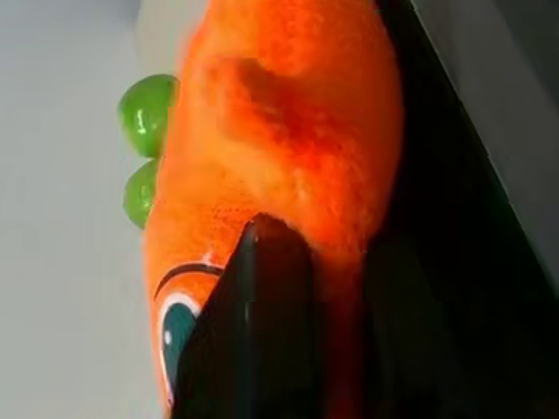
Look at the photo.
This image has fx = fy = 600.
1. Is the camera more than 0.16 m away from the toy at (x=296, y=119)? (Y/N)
N.
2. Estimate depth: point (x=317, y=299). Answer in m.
I'd estimate 0.08 m.
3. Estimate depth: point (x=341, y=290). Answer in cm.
It's roughly 8 cm from the lens.
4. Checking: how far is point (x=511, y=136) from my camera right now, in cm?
Looks like 9 cm.
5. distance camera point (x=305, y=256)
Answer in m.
It's roughly 0.08 m from the lens.
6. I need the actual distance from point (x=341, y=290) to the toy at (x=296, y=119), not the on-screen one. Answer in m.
Somewhere around 0.02 m.
